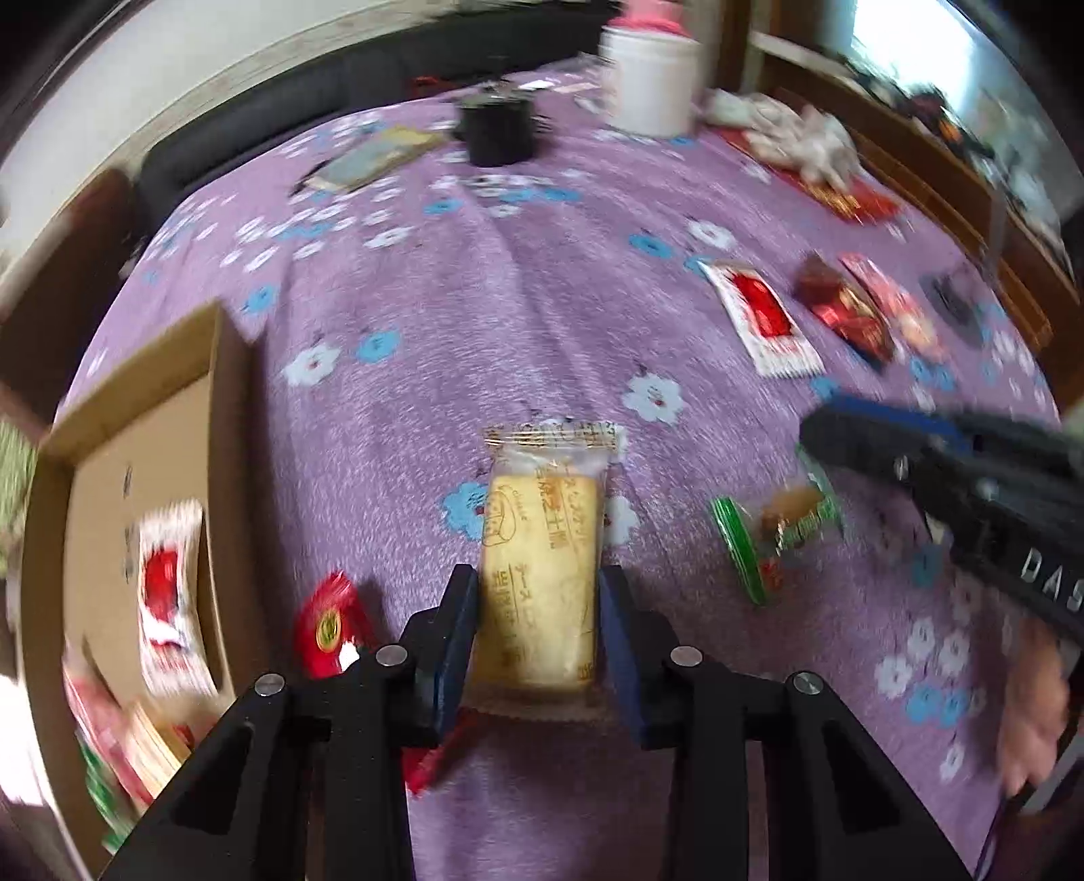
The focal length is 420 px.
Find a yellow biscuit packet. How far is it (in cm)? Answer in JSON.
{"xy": [532, 662], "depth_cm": 10.6}
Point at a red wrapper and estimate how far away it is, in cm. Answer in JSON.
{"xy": [841, 304], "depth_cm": 16.0}
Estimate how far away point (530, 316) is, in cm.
17.2
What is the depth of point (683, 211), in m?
0.21
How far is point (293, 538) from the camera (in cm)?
13.4
